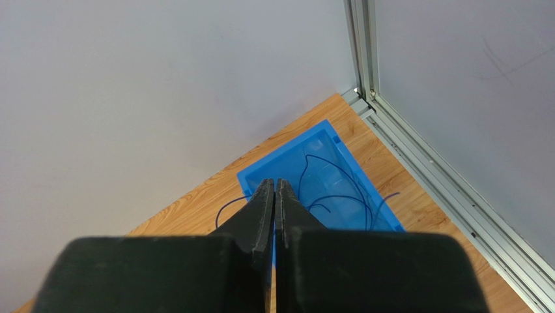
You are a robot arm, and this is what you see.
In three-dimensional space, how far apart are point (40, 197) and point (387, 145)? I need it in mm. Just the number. 555
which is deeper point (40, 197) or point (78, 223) point (78, 223)
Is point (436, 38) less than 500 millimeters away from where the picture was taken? yes
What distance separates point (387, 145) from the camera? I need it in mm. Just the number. 494
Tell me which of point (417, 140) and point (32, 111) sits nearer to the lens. point (32, 111)
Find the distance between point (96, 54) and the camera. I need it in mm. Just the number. 299
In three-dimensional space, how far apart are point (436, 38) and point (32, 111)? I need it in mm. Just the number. 459
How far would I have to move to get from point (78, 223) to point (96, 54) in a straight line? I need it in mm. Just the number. 333
